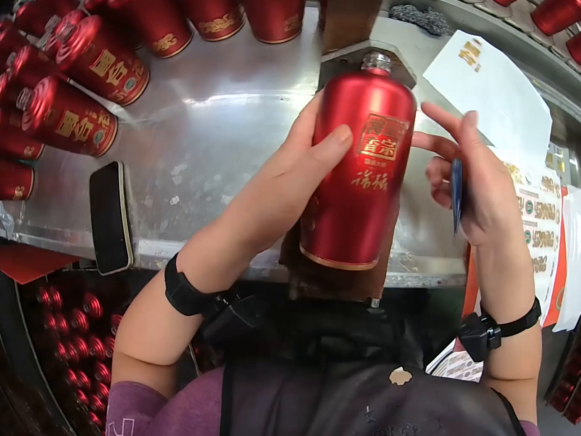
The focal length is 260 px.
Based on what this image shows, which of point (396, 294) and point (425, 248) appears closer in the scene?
point (425, 248)

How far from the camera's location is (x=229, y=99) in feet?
1.06

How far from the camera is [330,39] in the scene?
0.20 m

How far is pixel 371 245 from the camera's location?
22.2 cm

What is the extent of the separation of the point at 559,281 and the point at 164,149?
705mm

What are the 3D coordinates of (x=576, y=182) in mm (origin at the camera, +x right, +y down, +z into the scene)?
(697, -108, 347)

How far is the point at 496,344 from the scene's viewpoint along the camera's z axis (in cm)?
19.5

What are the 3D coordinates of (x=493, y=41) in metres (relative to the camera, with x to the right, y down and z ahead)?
(0.375, -0.365, 0.309)

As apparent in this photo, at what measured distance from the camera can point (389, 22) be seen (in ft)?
1.05

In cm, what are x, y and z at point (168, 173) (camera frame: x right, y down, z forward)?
(-16.6, -6.0, 32.3)

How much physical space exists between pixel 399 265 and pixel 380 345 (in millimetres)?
105

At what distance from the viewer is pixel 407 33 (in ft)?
1.04

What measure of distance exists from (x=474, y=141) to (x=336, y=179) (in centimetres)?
12.1

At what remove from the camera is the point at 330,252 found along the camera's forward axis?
0.23m

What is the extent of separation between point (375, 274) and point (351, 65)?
21.0cm

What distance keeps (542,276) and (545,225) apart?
0.09 meters

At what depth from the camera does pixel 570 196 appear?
0.924ft

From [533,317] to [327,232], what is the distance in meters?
0.25

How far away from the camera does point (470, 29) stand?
306 mm

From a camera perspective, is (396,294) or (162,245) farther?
(396,294)
